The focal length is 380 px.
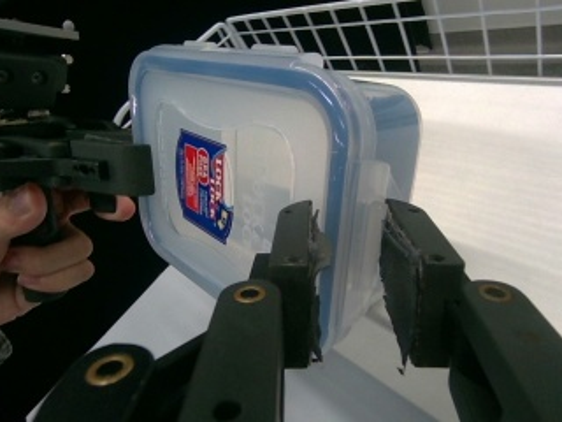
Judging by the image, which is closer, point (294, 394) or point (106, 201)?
point (106, 201)

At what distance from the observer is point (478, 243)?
0.346 m

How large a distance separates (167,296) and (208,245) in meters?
0.393

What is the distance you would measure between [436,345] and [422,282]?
0.015m

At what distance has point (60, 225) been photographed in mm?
244

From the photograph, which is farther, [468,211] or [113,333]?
[113,333]

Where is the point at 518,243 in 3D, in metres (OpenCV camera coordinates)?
(0.215, 0.029, 0.326)

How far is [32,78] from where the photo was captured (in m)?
0.228

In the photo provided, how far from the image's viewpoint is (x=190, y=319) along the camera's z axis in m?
0.488

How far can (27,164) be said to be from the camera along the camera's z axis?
7.14 inches

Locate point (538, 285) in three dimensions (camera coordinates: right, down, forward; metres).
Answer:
(0.213, 0.062, 0.297)

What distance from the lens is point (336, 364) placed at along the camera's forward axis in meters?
0.357

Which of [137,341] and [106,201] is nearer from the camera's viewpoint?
[106,201]

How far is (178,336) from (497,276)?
0.367 m

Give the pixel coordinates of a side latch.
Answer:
(371, 211)

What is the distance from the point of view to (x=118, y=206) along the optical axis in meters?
0.238

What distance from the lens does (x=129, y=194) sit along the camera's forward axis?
18.4cm

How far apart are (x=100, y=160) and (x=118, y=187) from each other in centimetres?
1.4
